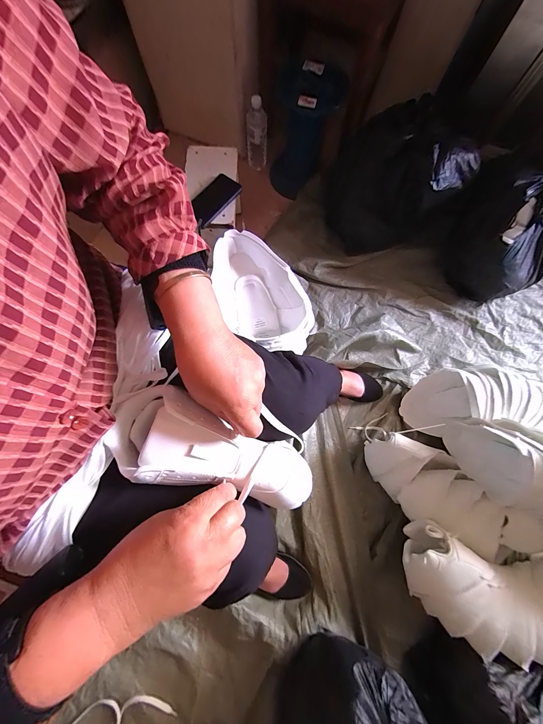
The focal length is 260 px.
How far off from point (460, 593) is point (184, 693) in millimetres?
679

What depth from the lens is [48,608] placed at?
0.197 m

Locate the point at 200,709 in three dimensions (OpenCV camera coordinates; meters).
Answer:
(-0.166, 0.812, 0.610)

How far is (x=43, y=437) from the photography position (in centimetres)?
19.6

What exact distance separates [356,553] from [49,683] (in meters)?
0.692

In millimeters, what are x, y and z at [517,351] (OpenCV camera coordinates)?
(797, -34, 847)

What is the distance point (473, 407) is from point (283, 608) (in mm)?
697

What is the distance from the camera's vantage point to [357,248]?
0.943 meters

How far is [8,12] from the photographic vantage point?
147mm

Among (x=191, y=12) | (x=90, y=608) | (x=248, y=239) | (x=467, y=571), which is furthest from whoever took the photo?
(x=191, y=12)

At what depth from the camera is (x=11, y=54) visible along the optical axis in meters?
0.154

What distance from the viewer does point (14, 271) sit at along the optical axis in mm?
161

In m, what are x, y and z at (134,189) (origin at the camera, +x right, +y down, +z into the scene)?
(-0.125, -0.158, 0.239)

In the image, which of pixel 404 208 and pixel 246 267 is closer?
pixel 246 267

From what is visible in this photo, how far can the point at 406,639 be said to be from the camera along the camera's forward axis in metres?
0.639

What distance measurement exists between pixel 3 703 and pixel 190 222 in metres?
0.385

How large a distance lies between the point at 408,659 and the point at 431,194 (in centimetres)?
116.5

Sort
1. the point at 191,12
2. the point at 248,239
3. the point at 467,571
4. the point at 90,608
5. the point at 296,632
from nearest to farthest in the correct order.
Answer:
the point at 90,608
the point at 248,239
the point at 467,571
the point at 296,632
the point at 191,12

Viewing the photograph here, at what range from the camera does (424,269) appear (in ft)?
2.908

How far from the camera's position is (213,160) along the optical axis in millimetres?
734

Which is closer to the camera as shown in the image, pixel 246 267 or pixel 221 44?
pixel 246 267

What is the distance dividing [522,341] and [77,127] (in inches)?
46.52

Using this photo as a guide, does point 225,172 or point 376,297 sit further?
point 376,297
